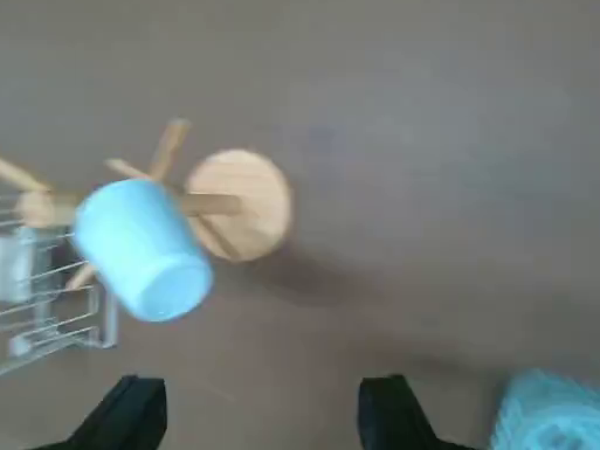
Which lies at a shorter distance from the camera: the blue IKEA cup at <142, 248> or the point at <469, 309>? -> The blue IKEA cup at <142, 248>.
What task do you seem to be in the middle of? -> I seem to be handling a cup at a wooden rack, either hanging it up or taking it off.
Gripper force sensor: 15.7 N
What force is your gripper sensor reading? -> 15.7 N
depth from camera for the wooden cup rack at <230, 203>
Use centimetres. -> 57.4 centimetres.
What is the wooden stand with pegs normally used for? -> Holding cups or mugs
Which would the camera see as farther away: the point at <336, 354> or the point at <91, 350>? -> The point at <91, 350>.
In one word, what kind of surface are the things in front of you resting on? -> Tabletop
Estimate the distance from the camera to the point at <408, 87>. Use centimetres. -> 55.3 centimetres.
